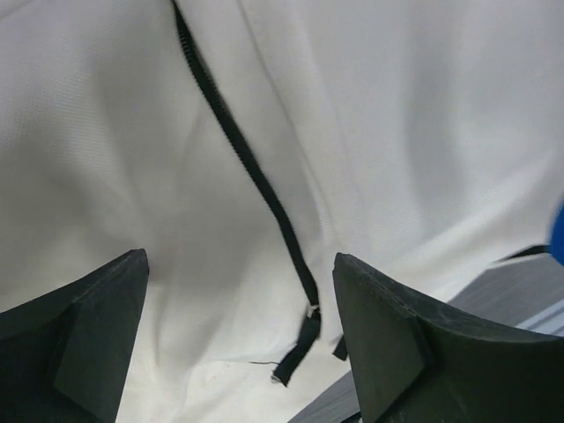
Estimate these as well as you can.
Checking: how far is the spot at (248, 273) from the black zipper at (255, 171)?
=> 4.8 cm
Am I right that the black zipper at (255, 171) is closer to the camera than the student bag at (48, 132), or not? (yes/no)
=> No
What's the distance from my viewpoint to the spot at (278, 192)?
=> 16.4 cm
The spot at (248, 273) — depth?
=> 17.3 cm
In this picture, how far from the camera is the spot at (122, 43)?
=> 11.2 cm
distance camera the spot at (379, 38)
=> 16.1 cm
